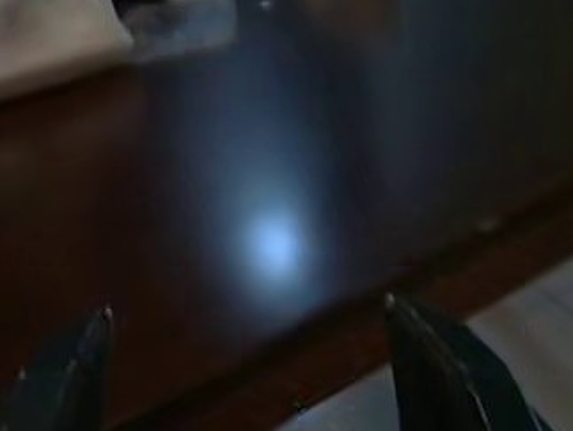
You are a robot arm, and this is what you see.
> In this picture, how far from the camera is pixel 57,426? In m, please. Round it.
About 0.08 m
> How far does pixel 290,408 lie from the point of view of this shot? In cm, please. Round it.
About 30 cm
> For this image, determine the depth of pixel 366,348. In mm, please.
About 311 mm
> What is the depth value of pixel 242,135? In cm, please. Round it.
About 45 cm
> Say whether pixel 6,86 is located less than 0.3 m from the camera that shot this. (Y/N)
N
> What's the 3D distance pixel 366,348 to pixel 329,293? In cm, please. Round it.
About 3 cm
